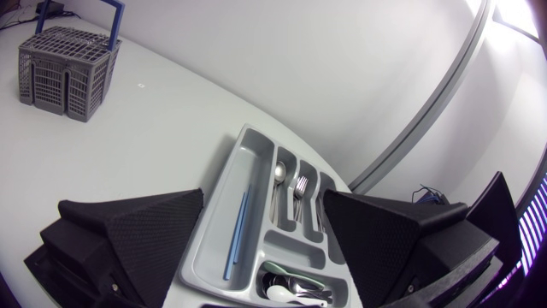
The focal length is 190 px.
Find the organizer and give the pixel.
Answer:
(248, 136)

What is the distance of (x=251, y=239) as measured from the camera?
264 mm

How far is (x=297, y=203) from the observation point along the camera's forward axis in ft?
1.381

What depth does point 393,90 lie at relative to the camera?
688mm

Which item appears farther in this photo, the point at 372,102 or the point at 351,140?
the point at 351,140

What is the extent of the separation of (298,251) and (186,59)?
71.1 centimetres

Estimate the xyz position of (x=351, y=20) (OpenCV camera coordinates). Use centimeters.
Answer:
(31.2, -45.0, 55.1)

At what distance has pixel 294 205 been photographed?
1.362 feet

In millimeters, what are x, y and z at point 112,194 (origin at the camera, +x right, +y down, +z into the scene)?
(-213, 70, 202)

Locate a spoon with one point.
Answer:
[279, 174]

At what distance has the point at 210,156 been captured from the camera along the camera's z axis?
1.273ft

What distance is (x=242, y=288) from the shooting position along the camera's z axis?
18.9cm

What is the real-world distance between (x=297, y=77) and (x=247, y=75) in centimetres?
18.4

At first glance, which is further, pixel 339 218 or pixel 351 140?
pixel 351 140

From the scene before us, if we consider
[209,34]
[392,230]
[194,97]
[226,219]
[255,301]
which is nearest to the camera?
[392,230]

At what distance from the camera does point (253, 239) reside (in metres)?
0.260

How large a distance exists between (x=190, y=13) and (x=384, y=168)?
2.922 feet

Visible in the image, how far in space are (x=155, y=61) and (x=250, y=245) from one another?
2.090ft

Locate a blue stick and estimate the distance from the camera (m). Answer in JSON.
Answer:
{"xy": [237, 231], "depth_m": 0.281}

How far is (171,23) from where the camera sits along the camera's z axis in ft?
1.840

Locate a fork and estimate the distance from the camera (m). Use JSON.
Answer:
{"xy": [298, 192], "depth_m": 0.447}
